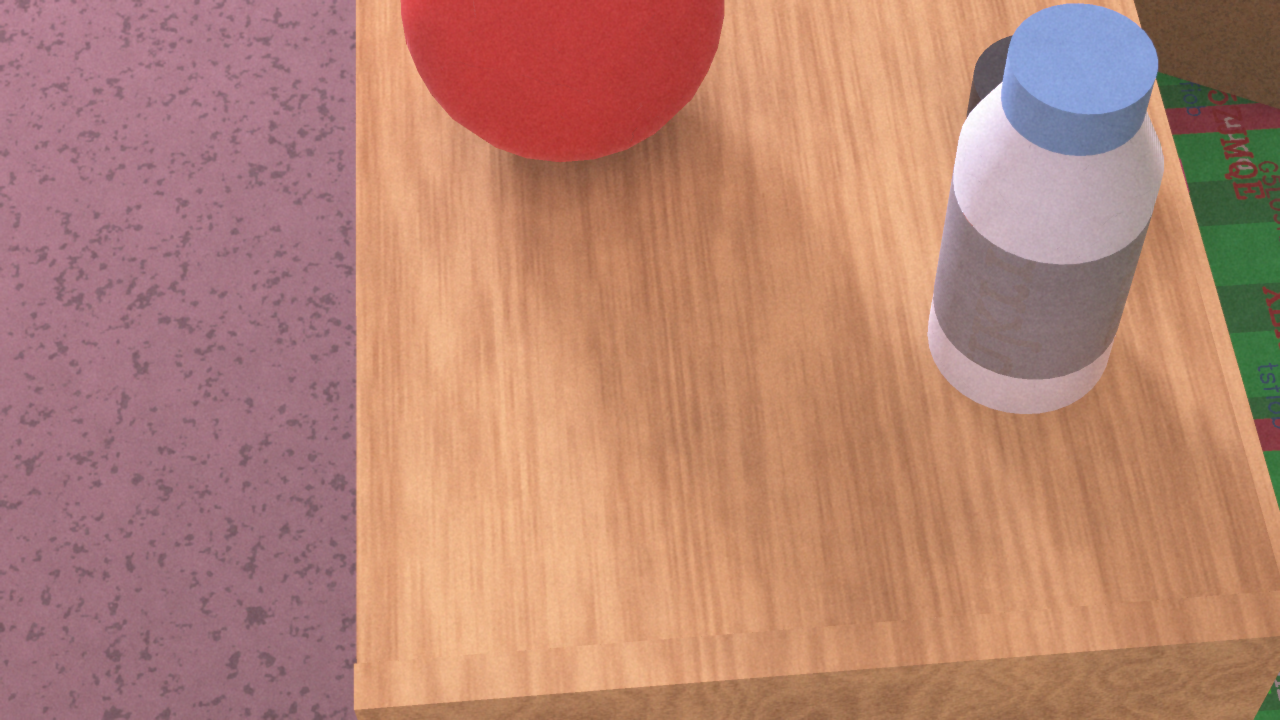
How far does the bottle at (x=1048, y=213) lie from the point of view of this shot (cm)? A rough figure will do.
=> 43 centimetres
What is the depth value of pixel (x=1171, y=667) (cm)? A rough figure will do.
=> 47 centimetres
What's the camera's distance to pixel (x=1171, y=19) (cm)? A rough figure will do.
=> 88 centimetres
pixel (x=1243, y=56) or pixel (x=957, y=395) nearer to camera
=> Pixel (x=957, y=395)
